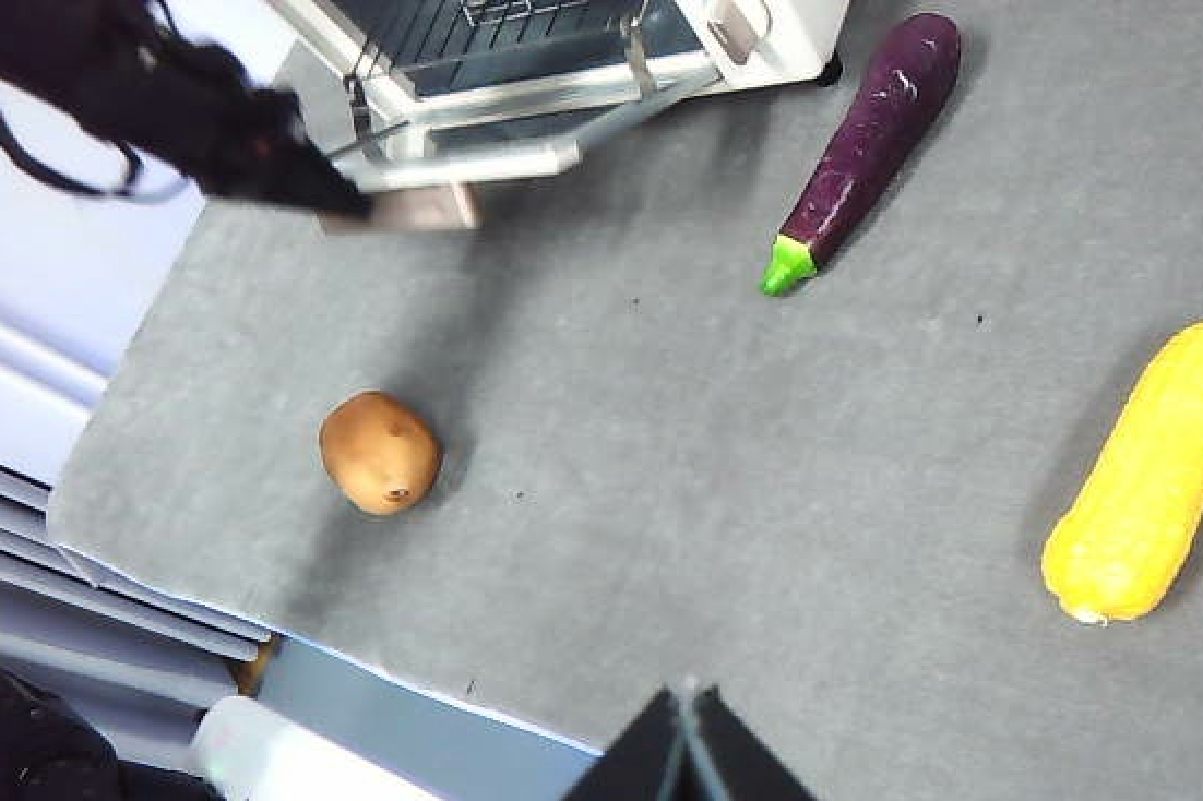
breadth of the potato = 7.9 cm
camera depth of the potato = 58.2 cm
